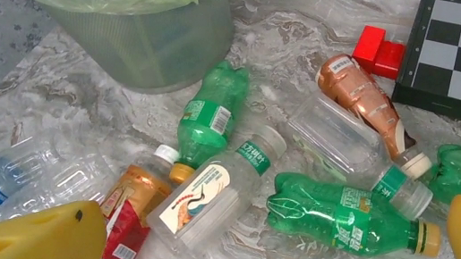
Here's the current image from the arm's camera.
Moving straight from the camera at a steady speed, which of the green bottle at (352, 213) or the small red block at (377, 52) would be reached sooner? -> The green bottle.
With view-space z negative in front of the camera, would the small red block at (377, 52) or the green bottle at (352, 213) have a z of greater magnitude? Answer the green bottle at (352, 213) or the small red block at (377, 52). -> The small red block.
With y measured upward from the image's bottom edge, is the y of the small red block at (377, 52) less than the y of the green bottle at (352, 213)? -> No.
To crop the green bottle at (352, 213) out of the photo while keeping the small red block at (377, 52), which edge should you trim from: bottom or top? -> Bottom.
